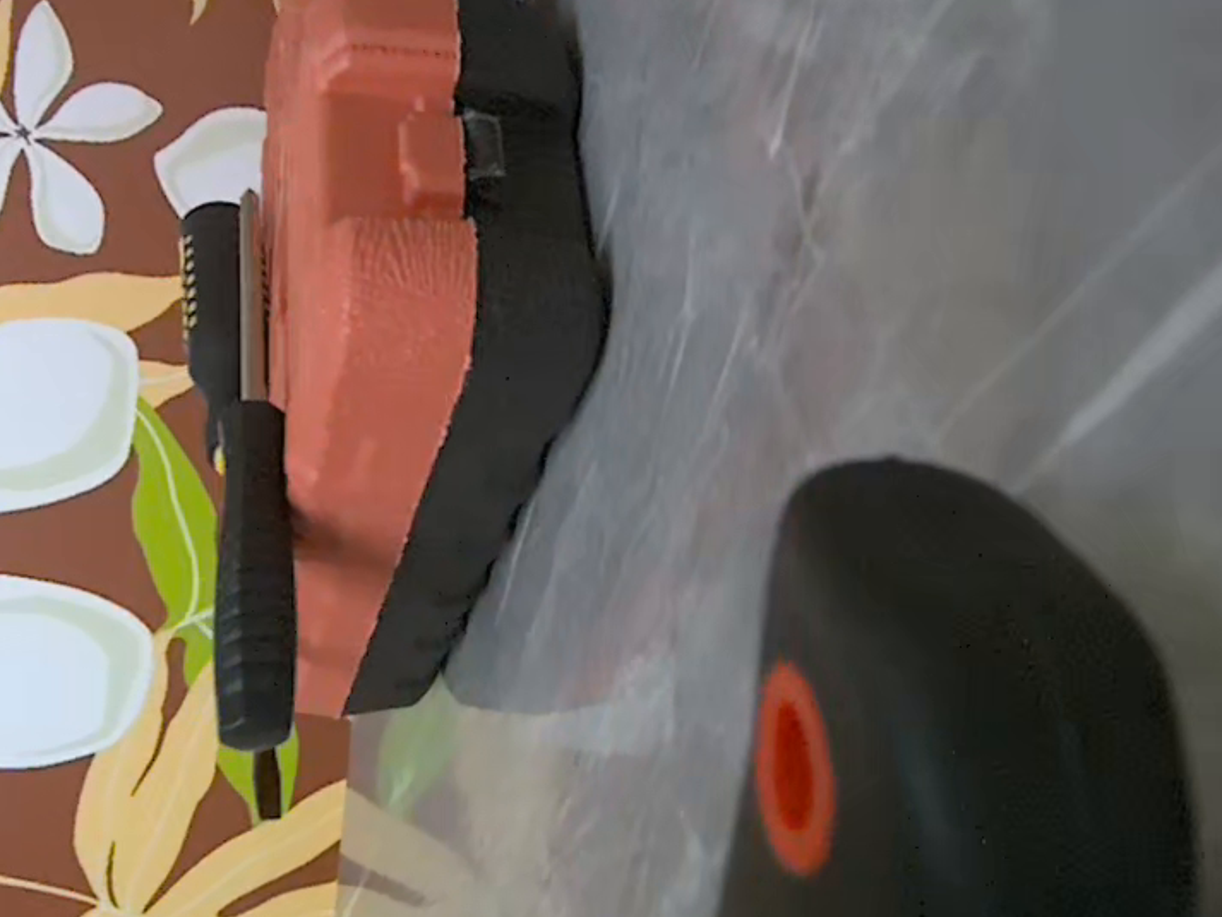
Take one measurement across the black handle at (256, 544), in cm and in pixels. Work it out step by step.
Real size ≈ 7.3 cm
Opposite edges: (256, 400), (256, 751)
Apparent size = 751 - 400 = 351 px
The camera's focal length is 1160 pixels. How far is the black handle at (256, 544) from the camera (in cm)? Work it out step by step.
Distance = focal length * real size / apparent size = 1160 * 7.3 / 351 = 24.1 cm
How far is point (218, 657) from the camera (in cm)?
23.2
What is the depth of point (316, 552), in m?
0.26
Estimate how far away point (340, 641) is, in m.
0.30
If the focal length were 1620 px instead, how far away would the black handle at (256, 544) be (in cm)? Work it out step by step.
Distance = focal length * real size / apparent size = 1620 * 7.3 / 351 = 33.7 cm
